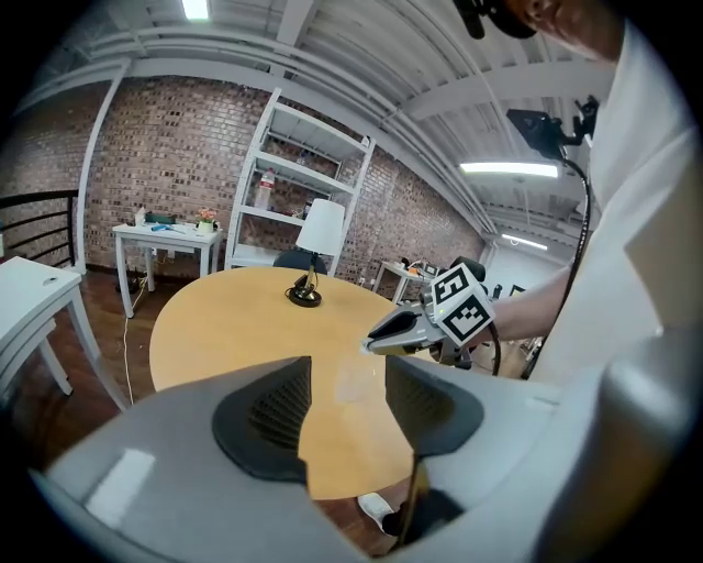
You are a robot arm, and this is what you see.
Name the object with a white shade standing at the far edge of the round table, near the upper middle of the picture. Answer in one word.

Lamp

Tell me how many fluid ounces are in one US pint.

One US pint contains 16 US fluid ounces.

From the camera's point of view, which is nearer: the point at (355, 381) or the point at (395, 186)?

The point at (355, 381) is closer to the camera.

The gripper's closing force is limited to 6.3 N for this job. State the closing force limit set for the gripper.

6.3 N

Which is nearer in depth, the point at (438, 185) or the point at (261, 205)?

The point at (261, 205) is in front.

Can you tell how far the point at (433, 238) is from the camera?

Around 3.41 m.

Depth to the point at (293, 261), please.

I'd say 1.27 m.

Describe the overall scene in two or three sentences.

A round wooden-topped table stands in a large room with brick walls, a white ceiling with exposed beams, and a dark wood floor. A person in a white top on the right holds a gripper with black-and-white markers over the table, while the jaws of another gripper fill the foreground. White tables and a white shelving unit stand in the background.

